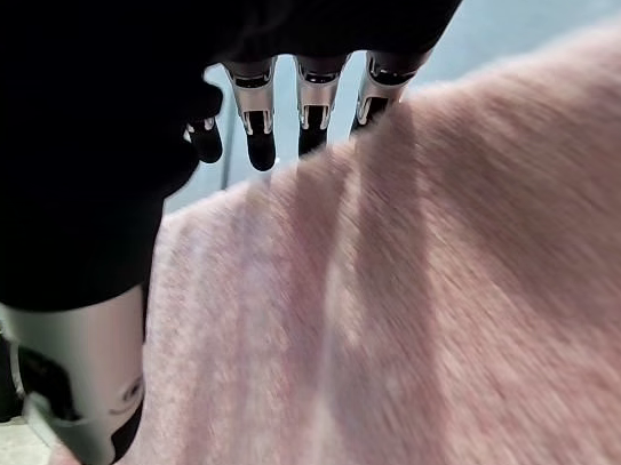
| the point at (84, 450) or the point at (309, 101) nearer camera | The point at (84, 450) |
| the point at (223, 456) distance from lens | 161 mm |
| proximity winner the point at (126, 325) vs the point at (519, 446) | The point at (126, 325) |
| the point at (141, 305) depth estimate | 70 mm |
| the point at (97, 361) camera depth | 65 mm |
